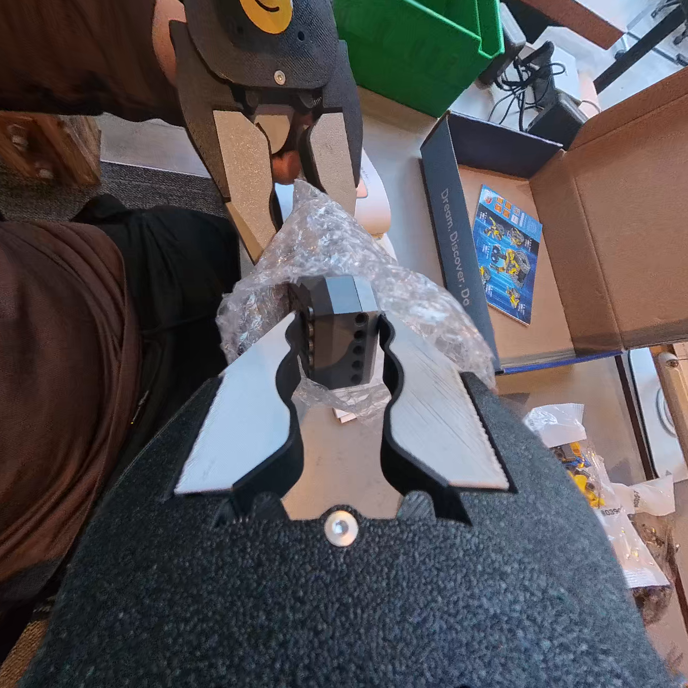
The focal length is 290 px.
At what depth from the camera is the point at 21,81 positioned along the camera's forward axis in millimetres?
206

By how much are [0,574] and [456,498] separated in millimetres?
395

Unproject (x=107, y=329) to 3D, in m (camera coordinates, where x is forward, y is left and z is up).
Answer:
(0.287, 0.235, 0.014)

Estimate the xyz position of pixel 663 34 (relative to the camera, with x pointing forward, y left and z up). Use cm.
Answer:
(154.2, -170.4, 165.1)

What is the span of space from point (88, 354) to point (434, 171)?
0.433 metres

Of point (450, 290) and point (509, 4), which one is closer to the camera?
point (450, 290)

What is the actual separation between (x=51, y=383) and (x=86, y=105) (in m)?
0.226

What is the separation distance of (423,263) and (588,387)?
0.327 m

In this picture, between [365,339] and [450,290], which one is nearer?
[365,339]

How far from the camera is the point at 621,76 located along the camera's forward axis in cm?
223.2

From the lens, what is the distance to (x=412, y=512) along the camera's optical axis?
0.189ft

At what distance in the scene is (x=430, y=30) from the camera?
0.318 metres

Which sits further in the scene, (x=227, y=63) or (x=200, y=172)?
(x=200, y=172)

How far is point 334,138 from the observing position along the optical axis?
171mm

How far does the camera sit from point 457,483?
2.49 inches

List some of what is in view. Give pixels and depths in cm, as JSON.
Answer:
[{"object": "bubble wrap", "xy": [327, 238], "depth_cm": 14.1}]

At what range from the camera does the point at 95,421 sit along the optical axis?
25.9 centimetres

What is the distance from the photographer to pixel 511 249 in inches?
16.91
